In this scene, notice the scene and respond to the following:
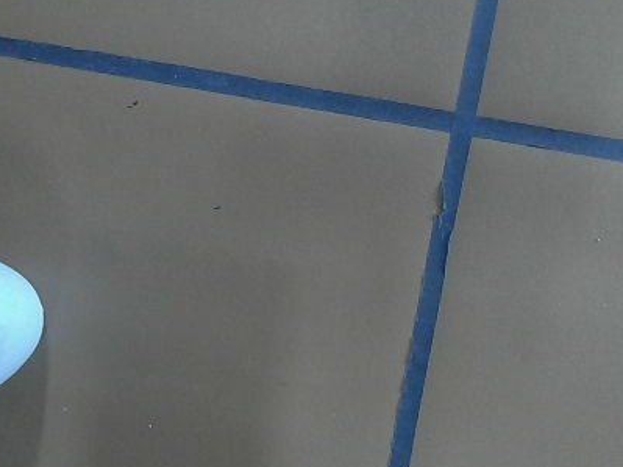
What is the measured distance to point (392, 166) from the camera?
1.146ft

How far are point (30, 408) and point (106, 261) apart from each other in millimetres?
83

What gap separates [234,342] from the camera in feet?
1.15

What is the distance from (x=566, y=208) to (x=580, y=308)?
48 mm

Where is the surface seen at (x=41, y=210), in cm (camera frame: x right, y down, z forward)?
(-13.3, -1.1, 35.7)

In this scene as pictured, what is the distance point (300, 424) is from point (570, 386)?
13.1 cm

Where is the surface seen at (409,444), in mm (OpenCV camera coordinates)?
(48, 102, 345)

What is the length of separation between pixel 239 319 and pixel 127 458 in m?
0.09

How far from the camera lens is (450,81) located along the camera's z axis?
349 mm

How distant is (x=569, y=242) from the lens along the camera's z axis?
344 millimetres

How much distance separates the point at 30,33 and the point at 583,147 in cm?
27.3

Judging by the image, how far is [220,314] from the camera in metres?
0.35

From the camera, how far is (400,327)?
0.35 metres

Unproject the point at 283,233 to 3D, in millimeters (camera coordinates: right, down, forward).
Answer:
(-14, 0, 351)

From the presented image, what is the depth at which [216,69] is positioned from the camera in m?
0.35

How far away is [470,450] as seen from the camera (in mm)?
343

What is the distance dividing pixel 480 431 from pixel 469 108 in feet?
0.51

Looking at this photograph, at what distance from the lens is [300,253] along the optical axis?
13.78 inches
